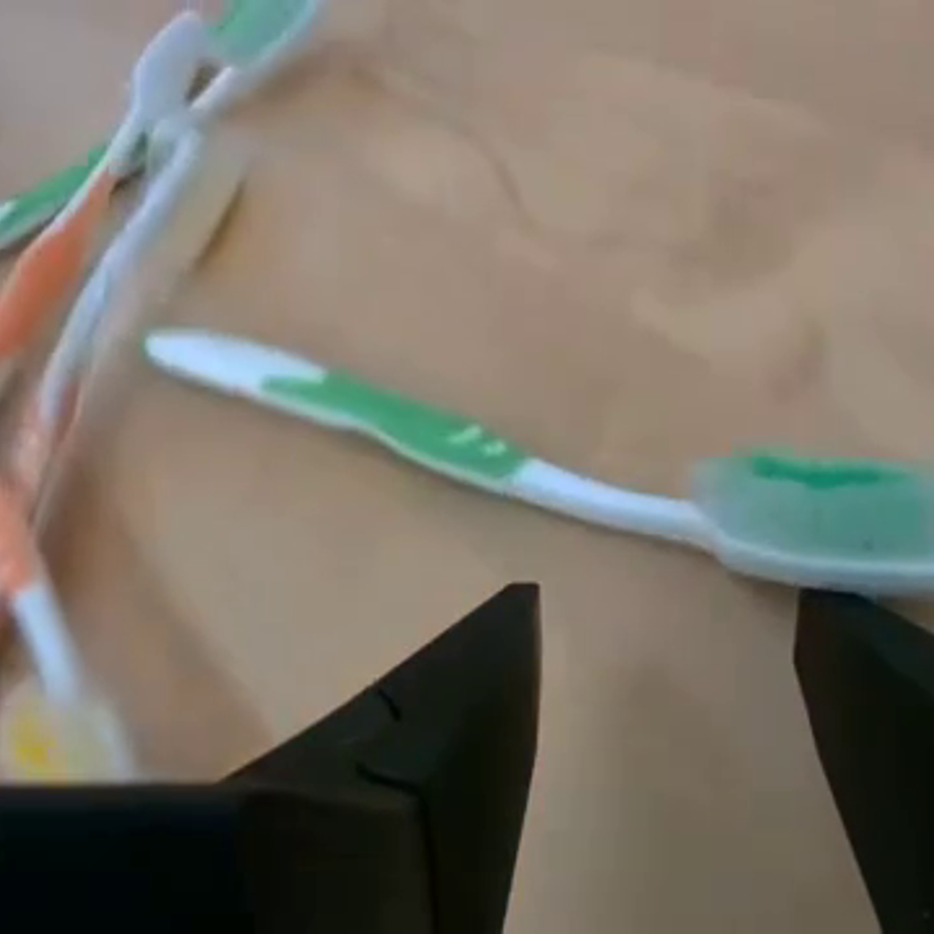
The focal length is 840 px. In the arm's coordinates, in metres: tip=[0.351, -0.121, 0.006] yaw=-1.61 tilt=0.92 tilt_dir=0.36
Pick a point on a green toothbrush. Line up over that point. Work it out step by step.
Green toothbrush: at (533, 481)
Where the gripper would land: (703, 636)
Gap right in the image: about -0.026 m
Gap up in the image: about 0.027 m
Image right, in the arm's axes = (cos(yaw), sin(yaw)) = (cos(-1.61), sin(-1.61)) = (-0.039, -0.999)
Image up, in the arm's axes = (-sin(yaw), cos(yaw)) = (0.999, -0.039)
Move = gap right * image right + gap up * image up = -0.026 * (-0.039, -0.999) + 0.027 * (0.999, -0.039) = (0.028, 0.025) m
New position = tip + move = (0.351, -0.121) + (0.028, 0.025) = (0.379, -0.096) m
Length of the move = sqrt(0.028^2 + 0.025^2) = 0.038 m
Lined up before the move (within 0.02 m)? 0.038 >= 0.02, so no
